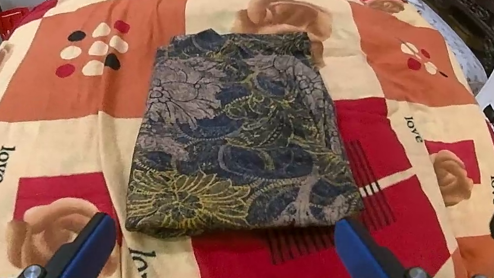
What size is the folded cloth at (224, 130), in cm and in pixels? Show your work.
Actual size: about 21.3 cm
Endpoints: (137, 137), (336, 122)
Size in the image = sqrt((336 - 137)^2 + (137 - 122)^2) = 200 px
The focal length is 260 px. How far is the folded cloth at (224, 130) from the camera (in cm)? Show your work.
Depth = focal length * actual size / size in the image = 260 * 21.3 / 200 = 27.7 cm
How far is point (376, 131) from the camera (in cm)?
31.1
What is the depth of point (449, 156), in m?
0.32
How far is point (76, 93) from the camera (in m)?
0.32
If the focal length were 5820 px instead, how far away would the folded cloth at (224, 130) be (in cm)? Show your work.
Depth = focal length * actual size / size in the image = 5820 * 21.3 / 200 = 619.8 cm
